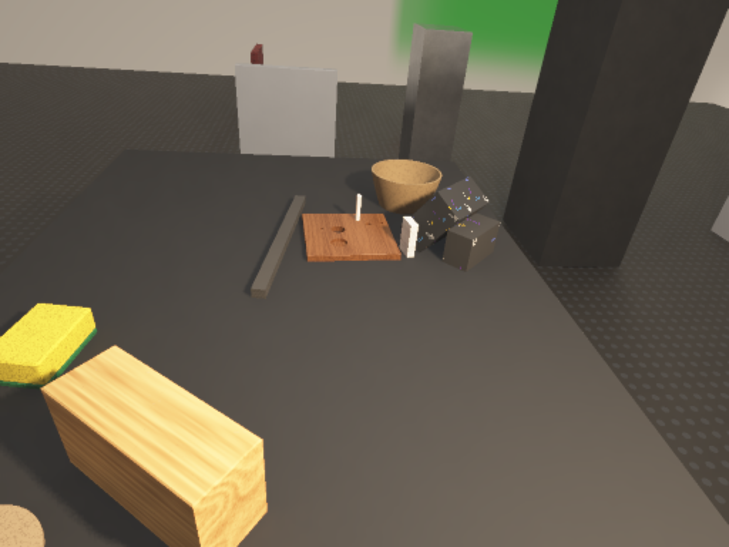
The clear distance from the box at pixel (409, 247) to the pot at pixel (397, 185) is 10.0cm.
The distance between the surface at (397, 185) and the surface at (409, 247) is 13.9cm.
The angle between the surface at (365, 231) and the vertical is 90°.
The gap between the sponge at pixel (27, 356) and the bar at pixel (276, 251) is 16.8cm.
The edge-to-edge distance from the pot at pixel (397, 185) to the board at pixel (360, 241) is 2.7cm.
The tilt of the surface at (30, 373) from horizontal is 90°.
